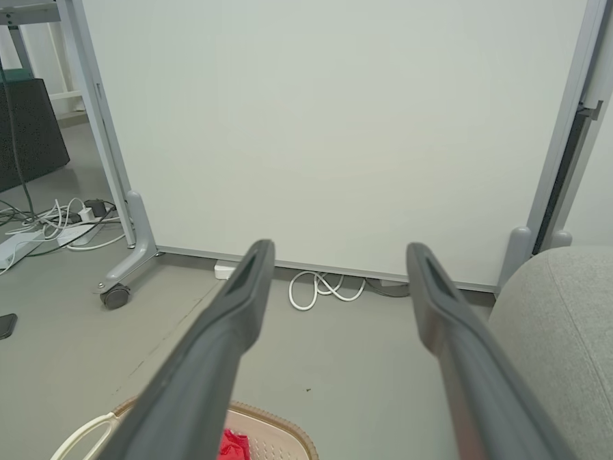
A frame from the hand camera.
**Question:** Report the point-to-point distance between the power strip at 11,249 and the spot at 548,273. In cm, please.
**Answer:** 147.6 centimetres

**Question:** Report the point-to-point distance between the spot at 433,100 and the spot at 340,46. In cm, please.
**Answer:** 20.0 centimetres

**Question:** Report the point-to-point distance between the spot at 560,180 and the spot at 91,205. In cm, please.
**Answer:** 148.3 centimetres

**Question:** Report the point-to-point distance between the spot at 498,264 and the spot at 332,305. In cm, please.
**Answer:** 41.0 centimetres

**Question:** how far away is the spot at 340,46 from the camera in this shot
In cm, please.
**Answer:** 61.7 centimetres

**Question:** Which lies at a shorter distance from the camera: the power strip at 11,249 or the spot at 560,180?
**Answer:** The spot at 560,180

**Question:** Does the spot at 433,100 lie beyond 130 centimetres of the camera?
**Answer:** No

